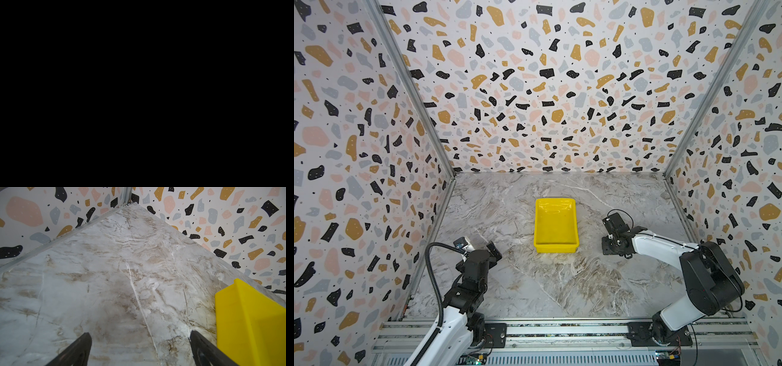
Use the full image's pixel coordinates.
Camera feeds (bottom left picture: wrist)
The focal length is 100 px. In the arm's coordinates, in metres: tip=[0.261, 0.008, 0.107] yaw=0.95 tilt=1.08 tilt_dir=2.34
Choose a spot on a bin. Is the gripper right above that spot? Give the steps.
Bin: at (247, 318)
Spot straight below the gripper: (121, 345)
Offset right in the picture ≈ 0.236 m
Offset up in the picture ≈ 0.041 m
Picture right, in the arm's axes = (cos(yaw), sin(yaw)) = (cos(0.95), sin(0.95)) = (0.582, 0.813)
Picture up, in the arm's axes = (-sin(yaw), cos(yaw)) = (-0.813, 0.582)
Move = offset right · picture right + offset up · picture up = 0.236 · (0.582, 0.813) + 0.041 · (-0.813, 0.582) = (0.104, 0.216) m
Target = tip + move = (0.261, 0.008) + (0.104, 0.216) = (0.365, 0.224) m
Distance to move = √(0.104² + 0.216²) = 0.240 m
Lined up (within 0.02 m)? 0.240 ≥ 0.02, so no
